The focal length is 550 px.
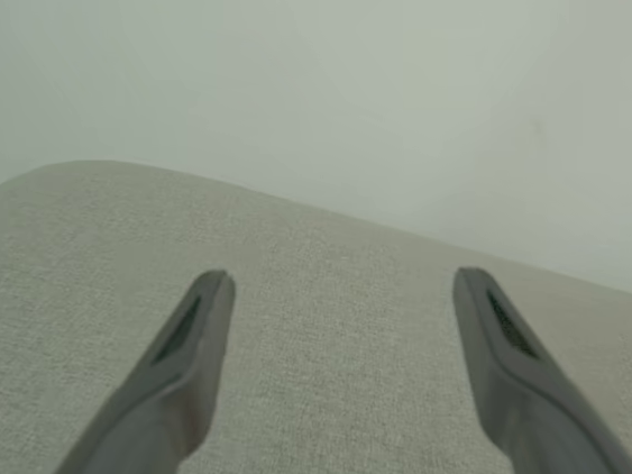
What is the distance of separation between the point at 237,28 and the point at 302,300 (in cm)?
41.8

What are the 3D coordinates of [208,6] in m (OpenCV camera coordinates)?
(-0.123, -0.265, 0.630)

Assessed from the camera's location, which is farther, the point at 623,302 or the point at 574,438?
the point at 623,302

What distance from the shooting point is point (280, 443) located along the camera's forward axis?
0.789 feet

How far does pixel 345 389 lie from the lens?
277mm

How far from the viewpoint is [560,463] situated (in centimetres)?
6.5

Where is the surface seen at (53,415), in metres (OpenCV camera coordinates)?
(-0.112, 0.076, 0.234)

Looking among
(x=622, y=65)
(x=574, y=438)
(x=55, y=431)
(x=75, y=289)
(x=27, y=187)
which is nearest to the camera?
(x=574, y=438)

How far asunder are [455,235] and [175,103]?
38.9 cm

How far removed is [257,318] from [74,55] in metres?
0.524

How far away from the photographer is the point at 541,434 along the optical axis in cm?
6.9

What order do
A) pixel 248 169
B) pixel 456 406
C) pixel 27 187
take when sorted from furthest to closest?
1. pixel 248 169
2. pixel 27 187
3. pixel 456 406

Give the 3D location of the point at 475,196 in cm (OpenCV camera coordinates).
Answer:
(19.9, -5.2, 67.8)

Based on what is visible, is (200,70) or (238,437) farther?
(200,70)

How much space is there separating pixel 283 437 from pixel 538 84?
52.8cm

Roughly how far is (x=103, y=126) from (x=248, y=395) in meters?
0.554

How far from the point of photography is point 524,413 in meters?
0.074

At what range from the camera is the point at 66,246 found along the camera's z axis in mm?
350

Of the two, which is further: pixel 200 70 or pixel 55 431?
pixel 200 70

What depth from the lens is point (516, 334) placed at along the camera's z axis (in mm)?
85

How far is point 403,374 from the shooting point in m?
0.294

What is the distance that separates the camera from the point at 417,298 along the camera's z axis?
36.8 centimetres

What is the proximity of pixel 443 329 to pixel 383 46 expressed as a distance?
15.53 inches
